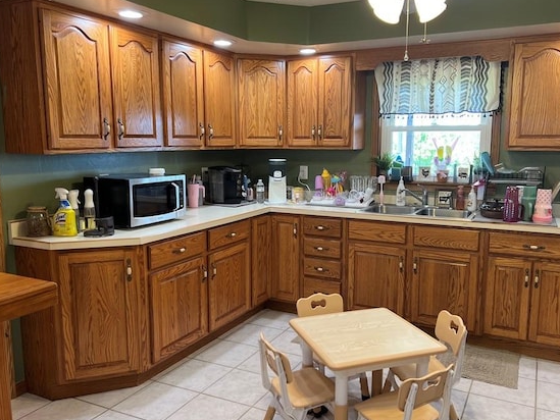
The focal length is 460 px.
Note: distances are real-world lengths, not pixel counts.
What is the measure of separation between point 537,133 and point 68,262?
3116mm

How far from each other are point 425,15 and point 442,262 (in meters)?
1.83

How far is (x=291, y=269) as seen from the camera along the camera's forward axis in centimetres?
384

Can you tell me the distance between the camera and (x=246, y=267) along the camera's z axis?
3616mm

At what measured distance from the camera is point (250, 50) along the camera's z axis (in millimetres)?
3820

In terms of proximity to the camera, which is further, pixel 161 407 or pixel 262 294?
pixel 262 294

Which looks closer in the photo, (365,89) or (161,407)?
(161,407)

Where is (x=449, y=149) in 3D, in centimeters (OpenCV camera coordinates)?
(140, -50, 375)

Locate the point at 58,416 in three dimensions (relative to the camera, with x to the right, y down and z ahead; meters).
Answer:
(-1.18, 1.10, 2.51)

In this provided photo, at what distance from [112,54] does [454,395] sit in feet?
9.38

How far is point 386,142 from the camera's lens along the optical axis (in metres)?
3.98

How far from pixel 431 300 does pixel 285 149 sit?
1.90 m

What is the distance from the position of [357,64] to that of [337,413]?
276cm

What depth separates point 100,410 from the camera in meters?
2.55

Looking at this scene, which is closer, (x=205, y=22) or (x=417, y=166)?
(x=205, y=22)

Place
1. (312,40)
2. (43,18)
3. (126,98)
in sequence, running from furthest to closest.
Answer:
(312,40)
(126,98)
(43,18)

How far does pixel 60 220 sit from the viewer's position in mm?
2609

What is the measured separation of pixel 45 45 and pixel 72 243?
41.4 inches

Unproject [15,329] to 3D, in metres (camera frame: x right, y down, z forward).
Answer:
(-1.52, 0.69, 2.71)

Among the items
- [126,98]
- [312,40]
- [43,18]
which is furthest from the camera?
[312,40]

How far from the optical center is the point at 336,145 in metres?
3.88

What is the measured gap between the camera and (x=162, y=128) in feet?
10.6

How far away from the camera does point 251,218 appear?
3.63 metres
